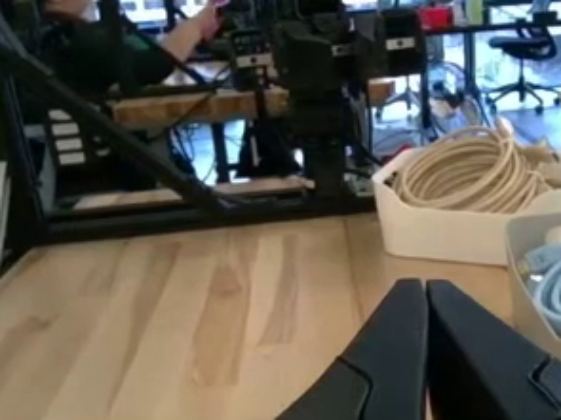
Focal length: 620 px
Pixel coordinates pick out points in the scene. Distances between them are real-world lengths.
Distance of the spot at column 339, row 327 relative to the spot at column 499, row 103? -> 405cm
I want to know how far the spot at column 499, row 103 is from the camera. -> 419cm
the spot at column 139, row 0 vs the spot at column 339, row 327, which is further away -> the spot at column 139, row 0
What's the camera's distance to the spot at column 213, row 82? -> 179cm
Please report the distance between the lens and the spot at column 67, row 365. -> 52cm
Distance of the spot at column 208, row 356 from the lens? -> 50cm
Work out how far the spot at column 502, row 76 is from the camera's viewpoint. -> 414cm
